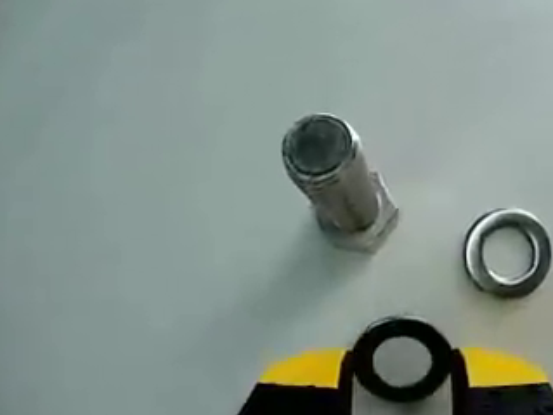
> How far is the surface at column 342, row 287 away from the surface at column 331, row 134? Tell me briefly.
About 7.4 cm.
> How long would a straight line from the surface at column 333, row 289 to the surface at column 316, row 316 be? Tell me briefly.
Approximately 1.3 cm.
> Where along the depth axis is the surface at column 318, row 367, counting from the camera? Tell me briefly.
9.8 cm.
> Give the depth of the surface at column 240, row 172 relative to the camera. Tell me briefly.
Estimated at 16.7 cm.
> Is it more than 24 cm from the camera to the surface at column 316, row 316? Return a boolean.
false
